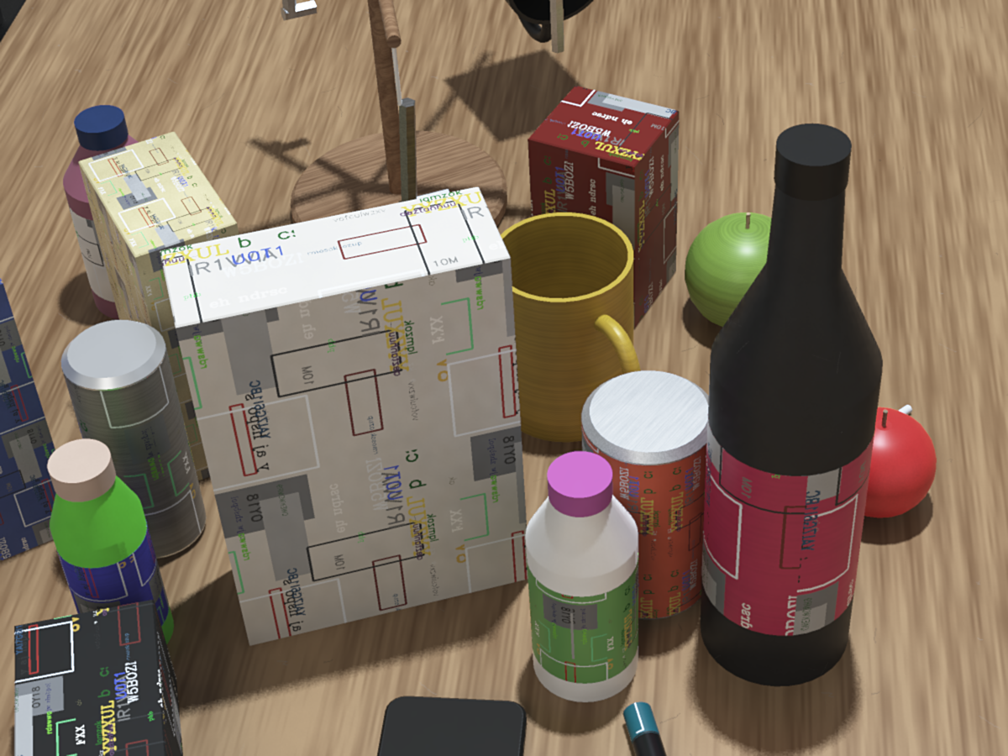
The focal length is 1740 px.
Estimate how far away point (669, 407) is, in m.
0.85
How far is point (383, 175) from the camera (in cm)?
119.1
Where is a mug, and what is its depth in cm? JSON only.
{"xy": [572, 328], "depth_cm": 95.1}
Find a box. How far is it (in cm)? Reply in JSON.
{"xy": [358, 409], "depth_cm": 82.1}
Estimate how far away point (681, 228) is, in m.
1.15
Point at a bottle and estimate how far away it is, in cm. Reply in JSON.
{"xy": [583, 583], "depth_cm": 81.0}
